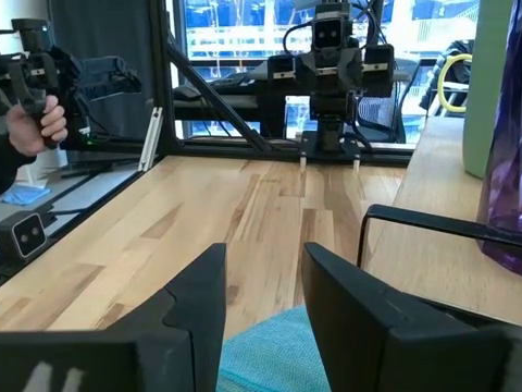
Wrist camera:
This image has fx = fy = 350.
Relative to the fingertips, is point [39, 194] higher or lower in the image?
higher
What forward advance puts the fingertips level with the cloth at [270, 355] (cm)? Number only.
10.3
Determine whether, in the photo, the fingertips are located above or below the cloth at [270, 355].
above
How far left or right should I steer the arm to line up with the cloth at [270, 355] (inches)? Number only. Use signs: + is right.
+0.6
